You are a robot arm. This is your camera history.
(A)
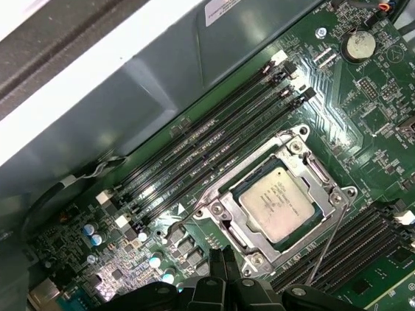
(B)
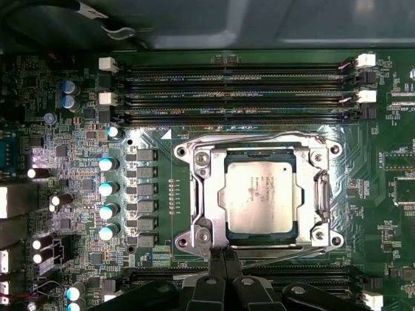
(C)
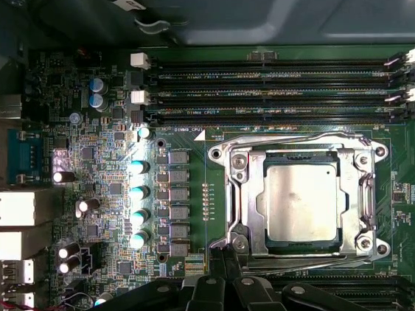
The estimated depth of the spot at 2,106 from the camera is 0.147 meters.
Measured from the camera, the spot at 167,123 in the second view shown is 0.180 meters away.
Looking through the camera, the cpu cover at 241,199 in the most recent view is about 0.162 meters away.
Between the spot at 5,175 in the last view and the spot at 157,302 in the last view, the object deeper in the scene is the spot at 5,175 in the last view.
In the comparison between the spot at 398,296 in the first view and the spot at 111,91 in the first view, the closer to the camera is the spot at 111,91 in the first view.
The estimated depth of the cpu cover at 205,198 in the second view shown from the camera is 0.173 meters.
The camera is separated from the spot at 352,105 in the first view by 0.207 meters.
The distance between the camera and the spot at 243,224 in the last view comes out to 0.163 meters.
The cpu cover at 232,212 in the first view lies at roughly 0.200 meters from the camera.
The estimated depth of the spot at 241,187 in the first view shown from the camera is 0.205 meters.
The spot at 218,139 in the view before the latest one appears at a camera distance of 0.179 meters.
